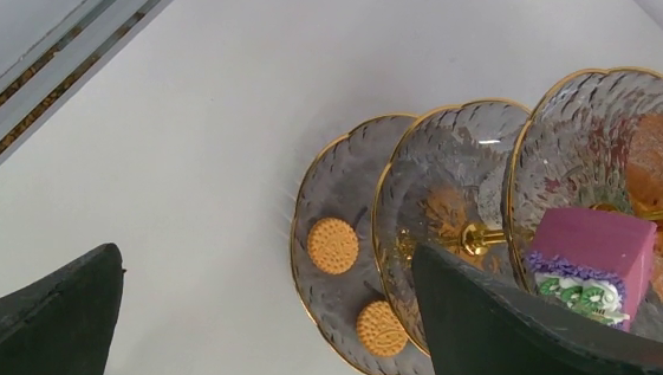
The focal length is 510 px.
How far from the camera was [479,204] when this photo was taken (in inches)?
12.37

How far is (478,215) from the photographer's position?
311 millimetres

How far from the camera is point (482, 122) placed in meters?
0.316

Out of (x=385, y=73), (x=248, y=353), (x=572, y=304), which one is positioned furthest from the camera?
(x=385, y=73)

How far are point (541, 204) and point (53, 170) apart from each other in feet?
1.153

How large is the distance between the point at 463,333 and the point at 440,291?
0.053 feet

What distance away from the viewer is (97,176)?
15.73 inches

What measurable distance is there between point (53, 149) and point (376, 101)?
298 millimetres

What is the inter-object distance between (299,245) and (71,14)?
0.306 m

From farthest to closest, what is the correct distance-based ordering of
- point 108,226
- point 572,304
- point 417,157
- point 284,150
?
point 284,150 → point 108,226 → point 417,157 → point 572,304

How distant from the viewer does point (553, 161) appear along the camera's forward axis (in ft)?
0.835

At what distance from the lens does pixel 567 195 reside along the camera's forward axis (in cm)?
25.7

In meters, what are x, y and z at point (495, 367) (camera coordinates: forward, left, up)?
(0.100, -0.031, -0.034)

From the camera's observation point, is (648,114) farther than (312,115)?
No

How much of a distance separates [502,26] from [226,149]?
0.343 metres

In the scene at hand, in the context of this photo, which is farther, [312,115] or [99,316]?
[312,115]

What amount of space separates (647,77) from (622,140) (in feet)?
0.125

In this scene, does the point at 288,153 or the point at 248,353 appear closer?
the point at 248,353

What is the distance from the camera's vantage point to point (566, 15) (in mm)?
619

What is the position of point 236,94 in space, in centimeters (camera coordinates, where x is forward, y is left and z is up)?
(45.6, 8.7, 8.5)

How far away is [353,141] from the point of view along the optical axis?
18.79 inches

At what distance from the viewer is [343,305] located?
45.3cm

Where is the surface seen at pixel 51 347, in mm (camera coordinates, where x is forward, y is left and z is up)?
(94, 55, -32)
